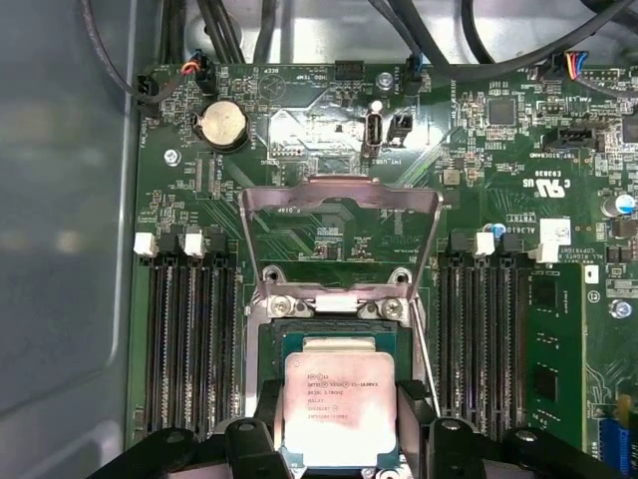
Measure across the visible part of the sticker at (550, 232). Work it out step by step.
Real size: about 1.3 cm
Endpoints: (540, 232), (570, 232)
Size in pixels = 570 - 540 = 30 px
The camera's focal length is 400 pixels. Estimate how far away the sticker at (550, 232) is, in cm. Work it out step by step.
Distance = focal length * real size / size in pixels = 400 * 1.3 / 30 = 17.3 cm
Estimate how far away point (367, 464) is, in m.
0.15
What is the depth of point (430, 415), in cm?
12.2
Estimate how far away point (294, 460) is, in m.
0.15
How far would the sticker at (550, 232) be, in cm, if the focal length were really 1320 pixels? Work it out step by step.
Distance = focal length * real size / size in pixels = 1320 * 1.3 / 30 = 57.2 cm
